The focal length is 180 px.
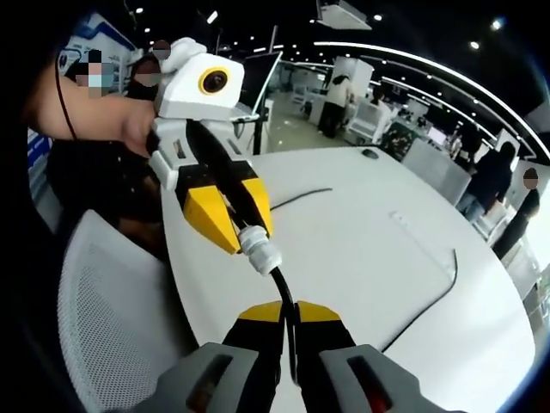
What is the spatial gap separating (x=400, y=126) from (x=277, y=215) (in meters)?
2.75

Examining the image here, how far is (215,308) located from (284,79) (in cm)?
584.0

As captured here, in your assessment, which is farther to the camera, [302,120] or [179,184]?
[302,120]

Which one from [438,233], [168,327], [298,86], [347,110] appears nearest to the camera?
[168,327]

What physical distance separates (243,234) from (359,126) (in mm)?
2849

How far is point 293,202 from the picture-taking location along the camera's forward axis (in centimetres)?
47.0

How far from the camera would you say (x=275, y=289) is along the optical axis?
28.9cm

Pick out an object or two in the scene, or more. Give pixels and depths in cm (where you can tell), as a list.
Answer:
- gland (258,249): 11.1 cm
- cable (283,288)

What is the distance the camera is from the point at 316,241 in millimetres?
384

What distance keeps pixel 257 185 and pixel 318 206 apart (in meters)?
0.35

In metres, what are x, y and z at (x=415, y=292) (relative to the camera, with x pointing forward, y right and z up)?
(0.306, 0.299, -0.176)

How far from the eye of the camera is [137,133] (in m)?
0.12

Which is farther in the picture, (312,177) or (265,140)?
(265,140)

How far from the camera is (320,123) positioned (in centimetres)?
345.7

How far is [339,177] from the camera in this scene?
614 millimetres

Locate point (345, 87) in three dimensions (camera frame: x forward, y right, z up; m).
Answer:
(2.683, 1.158, 2.390)

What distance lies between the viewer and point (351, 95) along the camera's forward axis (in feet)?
9.18

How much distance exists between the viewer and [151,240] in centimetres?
51.4
